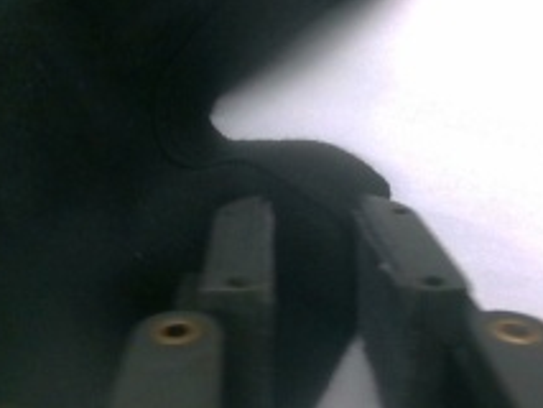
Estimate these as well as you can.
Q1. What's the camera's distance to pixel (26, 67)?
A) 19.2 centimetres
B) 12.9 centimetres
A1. B) 12.9 centimetres

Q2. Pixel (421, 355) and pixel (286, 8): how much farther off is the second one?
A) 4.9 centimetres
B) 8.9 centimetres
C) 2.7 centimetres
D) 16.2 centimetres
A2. B) 8.9 centimetres

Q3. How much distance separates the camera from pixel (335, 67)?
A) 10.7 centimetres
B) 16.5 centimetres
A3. B) 16.5 centimetres

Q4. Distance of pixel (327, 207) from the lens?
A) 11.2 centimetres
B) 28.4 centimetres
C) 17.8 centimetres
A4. A) 11.2 centimetres

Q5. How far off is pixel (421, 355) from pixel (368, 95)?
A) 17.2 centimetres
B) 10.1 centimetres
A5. B) 10.1 centimetres

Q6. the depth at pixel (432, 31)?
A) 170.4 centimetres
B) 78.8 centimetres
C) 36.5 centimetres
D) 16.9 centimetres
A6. D) 16.9 centimetres

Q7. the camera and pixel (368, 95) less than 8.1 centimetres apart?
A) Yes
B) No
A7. B) No

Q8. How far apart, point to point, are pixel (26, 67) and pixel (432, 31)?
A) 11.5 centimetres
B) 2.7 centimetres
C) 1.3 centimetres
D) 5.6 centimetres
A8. A) 11.5 centimetres

